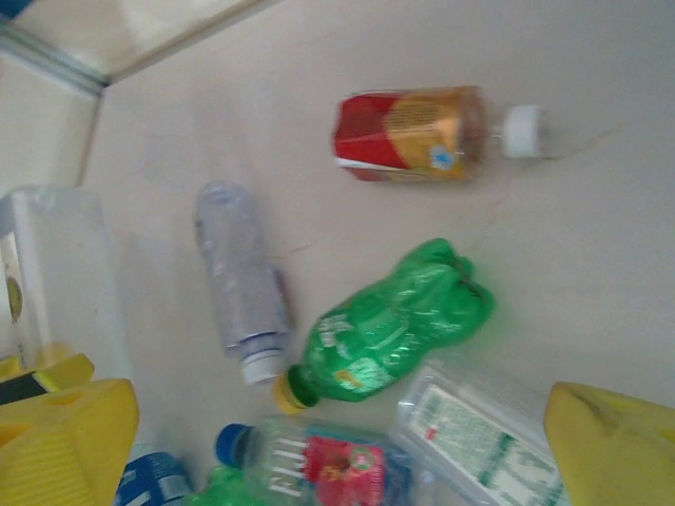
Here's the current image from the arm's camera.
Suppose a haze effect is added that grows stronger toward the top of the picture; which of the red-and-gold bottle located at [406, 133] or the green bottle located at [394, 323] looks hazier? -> The red-and-gold bottle.
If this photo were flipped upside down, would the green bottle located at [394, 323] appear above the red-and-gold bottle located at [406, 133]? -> Yes.
